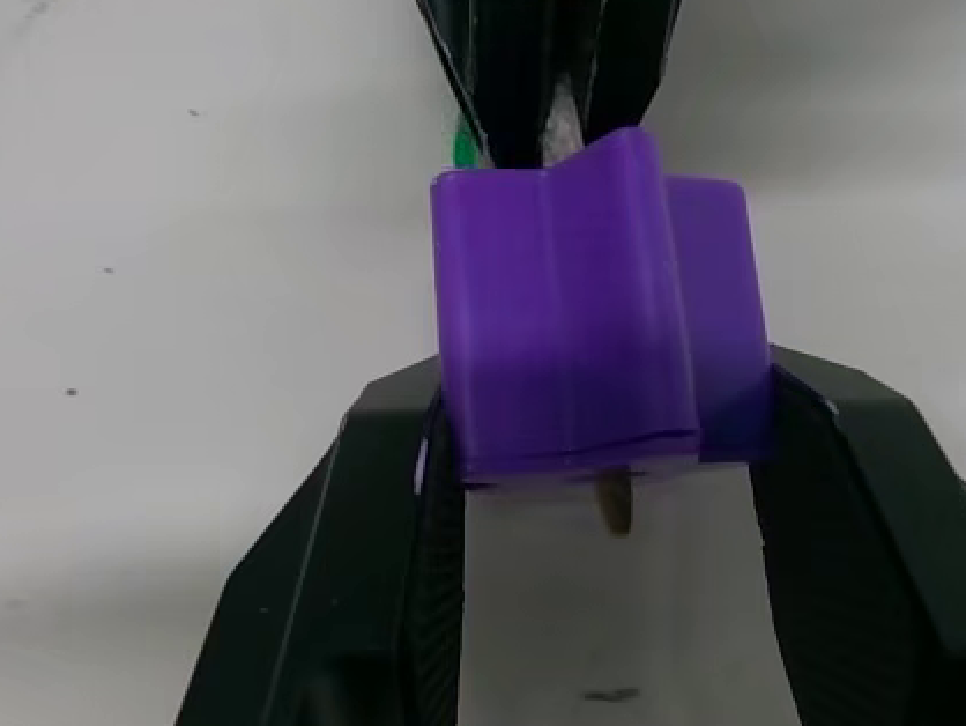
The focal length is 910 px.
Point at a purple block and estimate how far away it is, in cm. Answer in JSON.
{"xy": [599, 304], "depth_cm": 7.8}
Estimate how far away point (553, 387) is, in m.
0.079
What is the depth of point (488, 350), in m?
0.080
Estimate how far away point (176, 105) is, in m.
0.119
